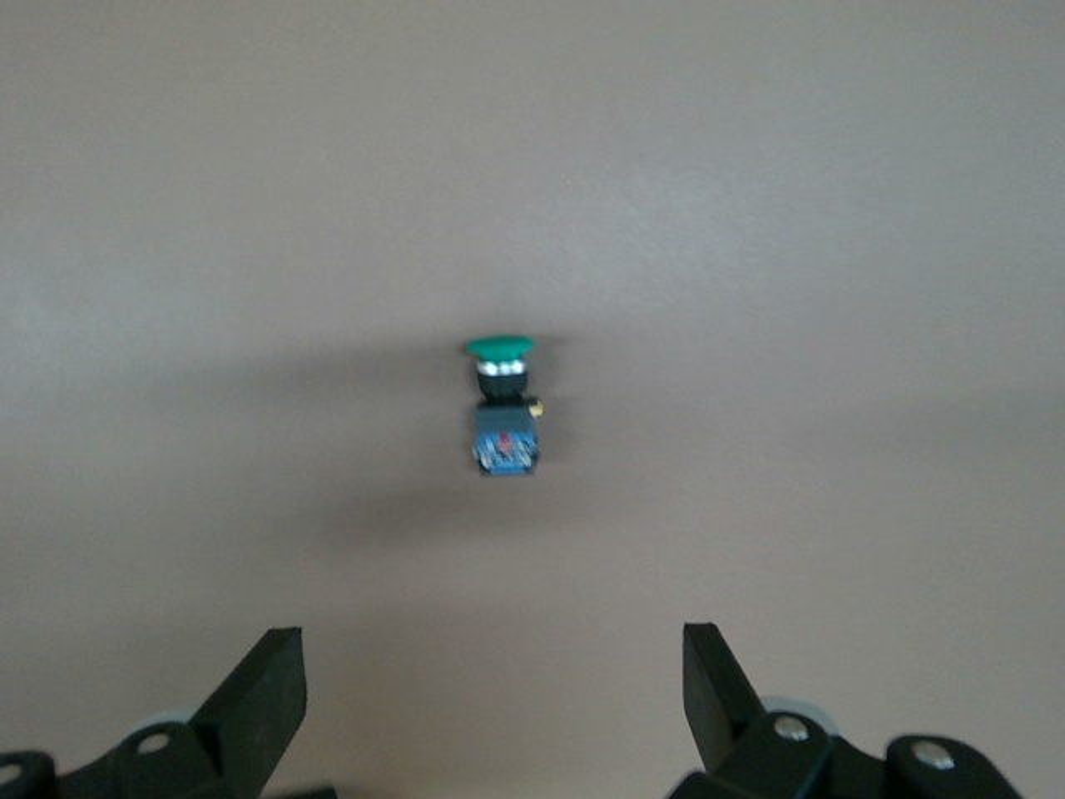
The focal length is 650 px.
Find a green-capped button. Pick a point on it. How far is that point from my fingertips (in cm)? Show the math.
Where the fingertips would meet: pixel (494, 636), depth ≈ 16.4 cm
Green-capped button: pixel (496, 348), depth ≈ 36.8 cm
Ahead = object depth − fingertip depth = 36.8 − 16.4 = 20.4 cm
Right of the fingertips ≈ -1.2 cm
Down from the fingertips ≈ -9.0 cm
Straight-line distance = √(ahead² + right² + down²) = √(20.4² + (-1.2)² + (-9.0)²) = 22.3 cm
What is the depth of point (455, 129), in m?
0.369
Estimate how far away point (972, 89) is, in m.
0.356
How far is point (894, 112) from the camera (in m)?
0.360
